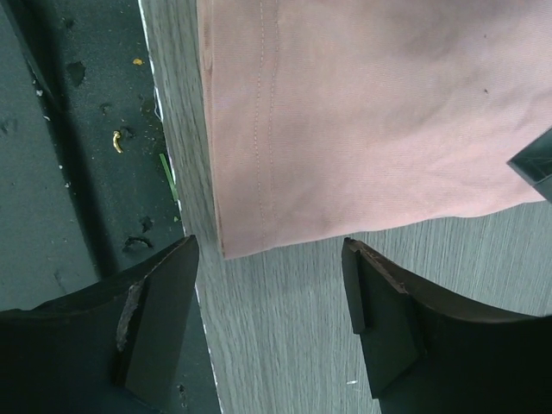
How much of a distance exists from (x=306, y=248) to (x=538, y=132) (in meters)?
0.152

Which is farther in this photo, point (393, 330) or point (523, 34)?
point (523, 34)

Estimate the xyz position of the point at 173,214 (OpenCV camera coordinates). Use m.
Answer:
(-0.055, 0.004, 0.180)

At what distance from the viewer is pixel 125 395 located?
0.082 metres

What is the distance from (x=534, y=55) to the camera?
175mm

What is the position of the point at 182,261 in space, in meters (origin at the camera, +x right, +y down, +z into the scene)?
(-0.035, 0.020, 0.125)

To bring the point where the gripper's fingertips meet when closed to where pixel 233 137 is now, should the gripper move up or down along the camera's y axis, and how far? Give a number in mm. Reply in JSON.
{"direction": "up", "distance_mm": 48}

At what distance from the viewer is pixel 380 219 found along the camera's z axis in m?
0.188

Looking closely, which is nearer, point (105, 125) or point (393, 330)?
point (393, 330)

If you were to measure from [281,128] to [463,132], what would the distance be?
10.2cm

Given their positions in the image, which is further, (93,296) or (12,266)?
(12,266)

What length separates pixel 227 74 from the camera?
132 mm

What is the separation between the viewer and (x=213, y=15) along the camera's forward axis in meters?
0.119

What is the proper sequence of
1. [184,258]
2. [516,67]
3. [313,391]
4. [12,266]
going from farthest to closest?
[313,391] → [516,67] → [12,266] → [184,258]

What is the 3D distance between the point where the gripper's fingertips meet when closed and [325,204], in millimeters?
43

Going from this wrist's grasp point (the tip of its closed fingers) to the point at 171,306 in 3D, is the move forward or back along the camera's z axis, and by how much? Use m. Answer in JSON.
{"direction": "back", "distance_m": 0.036}

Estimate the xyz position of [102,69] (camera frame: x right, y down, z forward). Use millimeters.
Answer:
(-77, -60, 146)

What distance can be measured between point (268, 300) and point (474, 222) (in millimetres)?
148

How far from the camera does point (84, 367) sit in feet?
0.210

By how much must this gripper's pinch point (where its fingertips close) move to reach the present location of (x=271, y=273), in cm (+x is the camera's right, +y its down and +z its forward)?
(-0.1, 2.0, 4.2)

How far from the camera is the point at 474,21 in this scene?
15.9 cm

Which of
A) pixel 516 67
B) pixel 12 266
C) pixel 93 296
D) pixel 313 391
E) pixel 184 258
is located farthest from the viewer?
pixel 313 391

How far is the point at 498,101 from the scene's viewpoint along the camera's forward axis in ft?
0.588

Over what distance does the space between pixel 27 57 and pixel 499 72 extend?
217mm

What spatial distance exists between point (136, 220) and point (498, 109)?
7.95 inches

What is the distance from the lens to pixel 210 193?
163mm

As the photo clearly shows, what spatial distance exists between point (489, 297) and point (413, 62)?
0.198 metres
